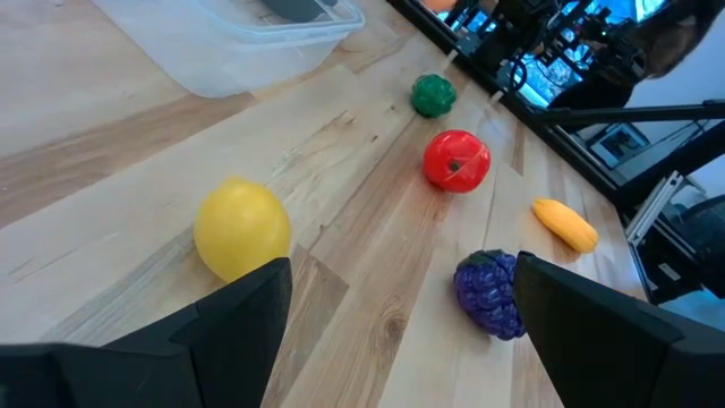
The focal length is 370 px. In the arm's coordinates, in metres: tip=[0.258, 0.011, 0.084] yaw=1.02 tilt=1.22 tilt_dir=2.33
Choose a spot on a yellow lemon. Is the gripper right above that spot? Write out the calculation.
Yellow lemon: at (242, 230)
Spot straight below the gripper: (268, 374)
Offset right in the picture: about -0.036 m
Offset up in the picture: about 0.040 m
Picture right, in the arm's axes = (cos(yaw), sin(yaw)) = (cos(1.02), sin(1.02)) = (0.523, 0.852)
Picture up, in the arm's axes = (-sin(yaw), cos(yaw)) = (-0.852, 0.523)
Move = offset right * picture right + offset up * picture up = -0.036 * (0.523, 0.852) + 0.040 * (-0.852, 0.523) = (-0.053, -0.010) m
New position = tip + move = (0.258, 0.011) + (-0.053, -0.010) = (0.205, 0.001) m
Length of the move = sqrt((-0.053)^2 + (-0.010)^2) = 0.054 m
Lined up (within 0.02 m)? 0.054 >= 0.02, so no
